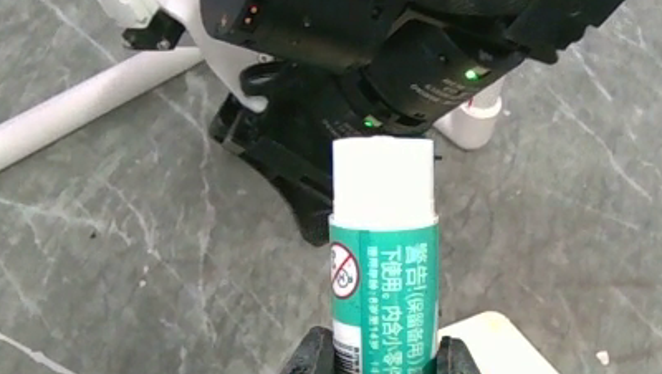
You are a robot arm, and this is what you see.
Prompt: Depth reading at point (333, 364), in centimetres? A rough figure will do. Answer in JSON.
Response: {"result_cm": 13}

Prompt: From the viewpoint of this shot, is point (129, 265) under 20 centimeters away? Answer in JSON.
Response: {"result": false}

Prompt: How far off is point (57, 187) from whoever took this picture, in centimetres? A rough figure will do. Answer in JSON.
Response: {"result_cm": 51}

